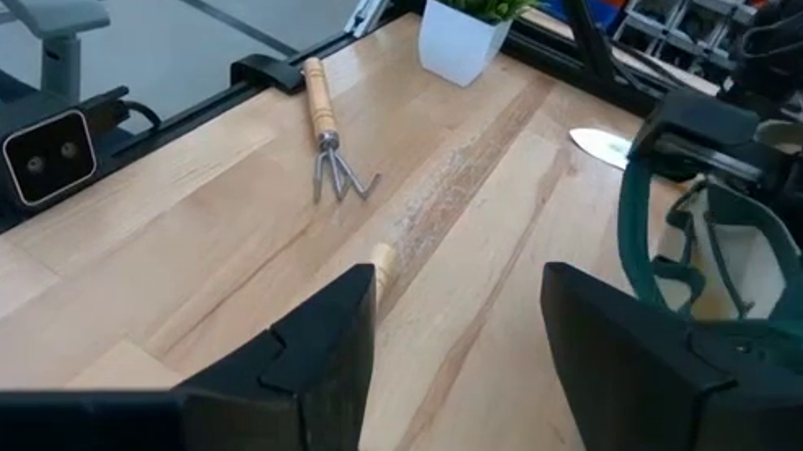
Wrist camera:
(1) With the origin at the pale wooden handle near (388, 261) and x increasing to the left in the image, is the blade near (605, 147)'s x coordinate negative or positive?
Solution: negative
(2) If the blade near (605, 147) slid steadily rightward across the picture while the pale wooden handle near (388, 261) stayed put, would their side-to-side gap shrink at first?
Solution: no
(3) If the camera focused exactly on the blade near (605, 147), would the pale wooden handle near (388, 261) be blurred because it lies behind the focus or in front of the focus?
Solution: in front of the focus
